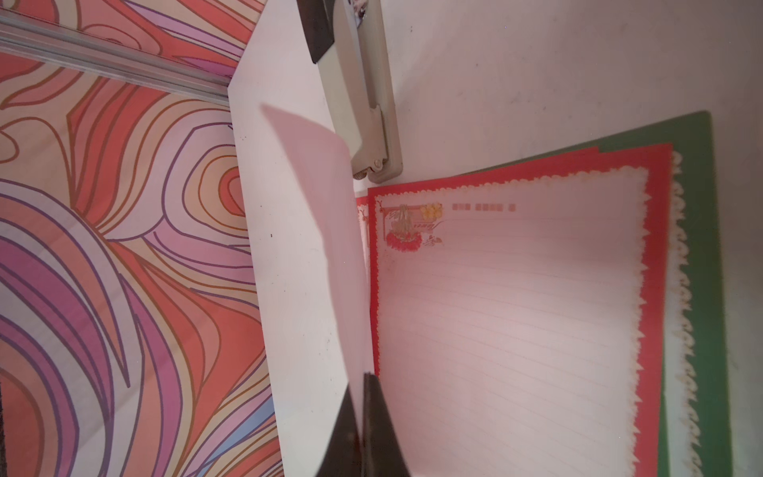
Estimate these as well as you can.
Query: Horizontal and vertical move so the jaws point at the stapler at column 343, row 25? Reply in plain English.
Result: 21 mm left and 131 mm up to line up with the stapler at column 343, row 25.
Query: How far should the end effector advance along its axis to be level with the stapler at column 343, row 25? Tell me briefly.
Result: Approximately 180 mm.
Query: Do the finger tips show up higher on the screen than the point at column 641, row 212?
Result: No.
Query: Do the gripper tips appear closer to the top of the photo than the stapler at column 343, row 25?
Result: No.
